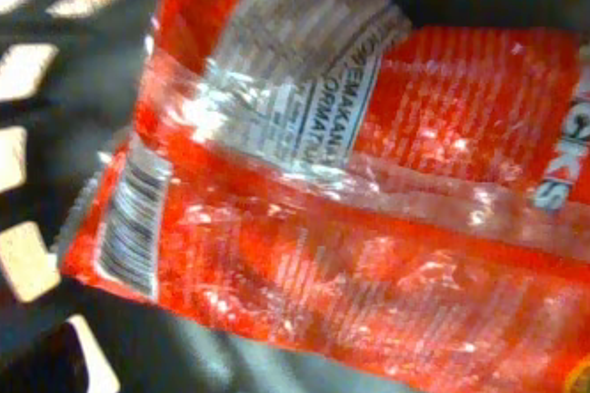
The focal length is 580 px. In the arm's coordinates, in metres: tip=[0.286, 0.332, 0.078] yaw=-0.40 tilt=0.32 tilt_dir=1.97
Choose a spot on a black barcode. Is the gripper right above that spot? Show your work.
Black barcode: at (130, 229)
Going straight down, the gripper lands at: (374, 289)
Offset right in the picture ~ -0.054 m
Offset up in the picture ~ 0.009 m
Picture right, in the arm's axes = (cos(yaw), sin(yaw)) = (cos(-0.40), sin(-0.40)) = (0.921, -0.389)
Picture up, in the arm's axes = (-sin(yaw), cos(yaw)) = (0.389, 0.921)
Move = offset right * picture right + offset up * picture up = -0.054 * (0.921, -0.389) + 0.009 * (0.389, 0.921) = (-0.046, 0.029) m
Goal = tip + move = (0.286, 0.332) + (-0.046, 0.029) = (0.240, 0.361) m
Length of the move = sqrt((-0.046)**2 + 0.029**2) = 0.054 m
Lined up (within 0.02 m)? 0.054 >= 0.02, so no
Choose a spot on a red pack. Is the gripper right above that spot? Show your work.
Red pack: at (410, 200)
Going straight down, the gripper lands at: (374, 289)
Offset right in the picture ~ 0.006 m
Offset up in the picture ~ 0.021 m
Picture right, in the arm's axes = (cos(yaw), sin(yaw)) = (cos(-0.40), sin(-0.40)) = (0.921, -0.389)
Picture up, in the arm's axes = (-sin(yaw), cos(yaw)) = (0.389, 0.921)
Move = offset right * picture right + offset up * picture up = 0.006 * (0.921, -0.389) + 0.021 * (0.389, 0.921) = (0.014, 0.017) m
Goal = tip + move = (0.286, 0.332) + (0.014, 0.017) = (0.300, 0.349) m
Length of the move = sqrt(0.014**2 + 0.017**2) = 0.022 m
Lined up (within 0.02 m)? 0.022 >= 0.02, so no
